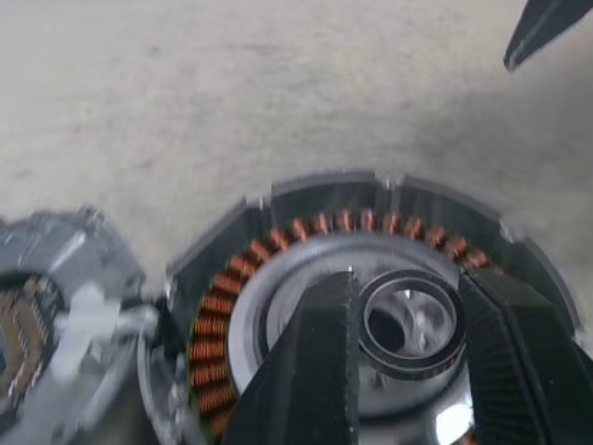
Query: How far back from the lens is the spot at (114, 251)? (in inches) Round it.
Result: Estimated at 5 inches.
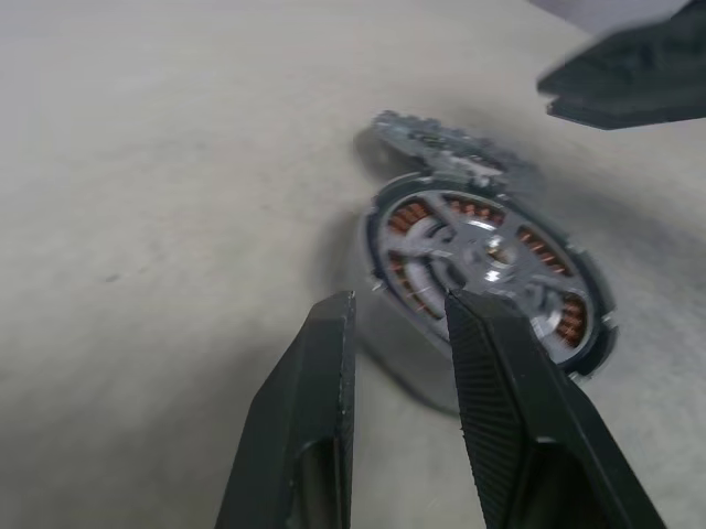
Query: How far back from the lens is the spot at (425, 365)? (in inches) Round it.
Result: Estimated at 5 inches.
